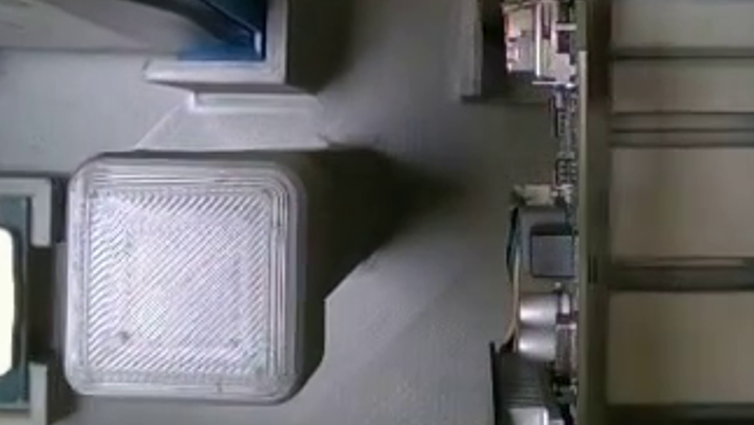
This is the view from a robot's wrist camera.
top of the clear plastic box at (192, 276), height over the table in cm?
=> 14.3
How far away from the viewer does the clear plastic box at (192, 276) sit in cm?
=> 10.4
